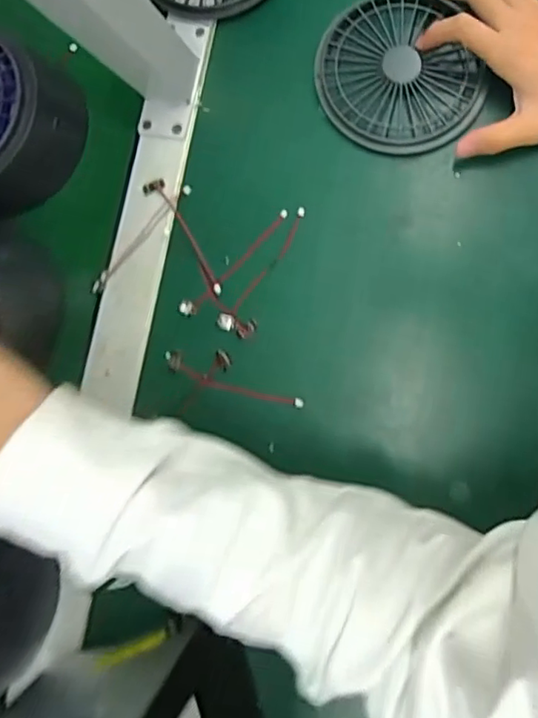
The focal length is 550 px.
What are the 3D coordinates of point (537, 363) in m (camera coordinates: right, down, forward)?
(0.196, 0.005, 0.394)

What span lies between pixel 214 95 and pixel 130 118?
11.3cm

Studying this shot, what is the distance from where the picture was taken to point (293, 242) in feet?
1.387

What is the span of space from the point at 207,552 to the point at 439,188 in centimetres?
27.3

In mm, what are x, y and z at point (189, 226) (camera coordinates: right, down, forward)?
(-60, -103, 436)

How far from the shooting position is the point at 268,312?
1.418 ft

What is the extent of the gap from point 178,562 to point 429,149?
0.979 ft

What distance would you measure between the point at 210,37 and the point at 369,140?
16.2cm

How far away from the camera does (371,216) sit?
410 millimetres

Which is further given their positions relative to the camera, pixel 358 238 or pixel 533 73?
pixel 358 238

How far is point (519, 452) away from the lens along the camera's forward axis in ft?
1.293

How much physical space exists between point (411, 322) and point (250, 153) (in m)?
0.183

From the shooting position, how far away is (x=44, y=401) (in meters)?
0.345

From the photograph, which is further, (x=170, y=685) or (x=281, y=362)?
(x=281, y=362)

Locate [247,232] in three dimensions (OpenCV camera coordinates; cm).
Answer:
(-1.6, -9.8, 42.9)

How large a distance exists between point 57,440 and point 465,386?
0.256 m

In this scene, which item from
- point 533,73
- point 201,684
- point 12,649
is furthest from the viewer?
point 12,649

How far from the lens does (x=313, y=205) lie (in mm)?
414

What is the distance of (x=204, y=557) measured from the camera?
327 millimetres

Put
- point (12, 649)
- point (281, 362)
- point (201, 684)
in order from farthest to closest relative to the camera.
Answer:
point (12, 649) → point (281, 362) → point (201, 684)

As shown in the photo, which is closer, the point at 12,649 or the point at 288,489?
the point at 288,489

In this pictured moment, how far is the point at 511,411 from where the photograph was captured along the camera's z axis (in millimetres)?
397

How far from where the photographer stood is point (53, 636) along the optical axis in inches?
19.62
